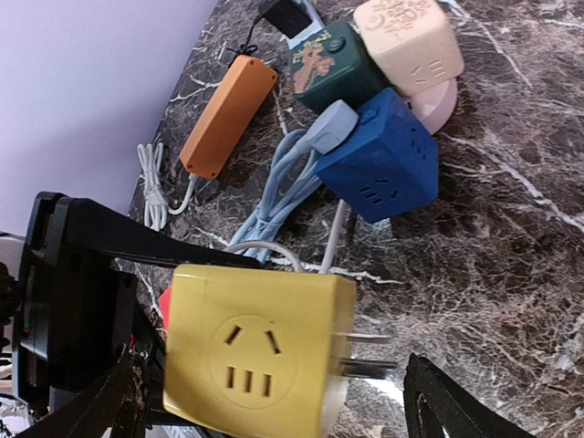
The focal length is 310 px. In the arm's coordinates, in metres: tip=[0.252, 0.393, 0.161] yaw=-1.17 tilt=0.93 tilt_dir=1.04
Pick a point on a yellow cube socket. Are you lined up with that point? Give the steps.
Yellow cube socket: at (256, 347)
Spot straight below the gripper: (284, 378)
Error right in the image ≈ -0.003 m
Error up in the image ≈ 0.012 m
Image right, in the arm's axes = (cos(yaw), sin(yaw)) = (cos(-1.17), sin(-1.17)) = (0.390, -0.921)
Image up, in the arm's axes = (-sin(yaw), cos(yaw)) = (0.921, 0.390)
Move = error right × image right + error up × image up = -0.003 × (0.390, -0.921) + 0.012 × (0.921, 0.390) = (0.010, 0.007) m
Target = tip + move = (0.252, 0.393) + (0.010, 0.007) = (0.262, 0.400) m
Length of the move = √(0.010² + 0.007²) = 0.012 m
Lined up (within 0.02 m)? 0.012 < 0.02, so yes
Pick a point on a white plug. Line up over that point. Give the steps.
White plug: at (408, 36)
Spot straight below the gripper: (284, 378)
Error right in the image ≈ 0.046 m
Error up in the image ≈ 0.175 m
Image right, in the arm's axes = (cos(yaw), sin(yaw)) = (cos(-1.17), sin(-1.17)) = (0.390, -0.921)
Image up, in the arm's axes = (-sin(yaw), cos(yaw)) = (0.921, 0.390)
Move = error right × image right + error up × image up = 0.046 × (0.390, -0.921) + 0.175 × (0.921, 0.390) = (0.179, 0.026) m
Target = tip + move = (0.252, 0.393) + (0.179, 0.026) = (0.431, 0.419) m
Length of the move = √(0.179² + 0.026²) = 0.181 m
Lined up before the move (within 0.02 m)? 0.181 ≥ 0.02, so no
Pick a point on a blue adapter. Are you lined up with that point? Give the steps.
Blue adapter: at (381, 171)
Spot straight below the gripper: (284, 378)
Error right in the image ≈ 0.007 m
Error up in the image ≈ 0.099 m
Image right, in the arm's axes = (cos(yaw), sin(yaw)) = (cos(-1.17), sin(-1.17)) = (0.390, -0.921)
Image up, in the arm's axes = (-sin(yaw), cos(yaw)) = (0.921, 0.390)
Move = error right × image right + error up × image up = 0.007 × (0.390, -0.921) + 0.099 × (0.921, 0.390) = (0.094, 0.032) m
Target = tip + move = (0.252, 0.393) + (0.094, 0.032) = (0.346, 0.425) m
Length of the move = √(0.094² + 0.032²) = 0.099 m
Lined up (within 0.02 m)? 0.099 ≥ 0.02, so no
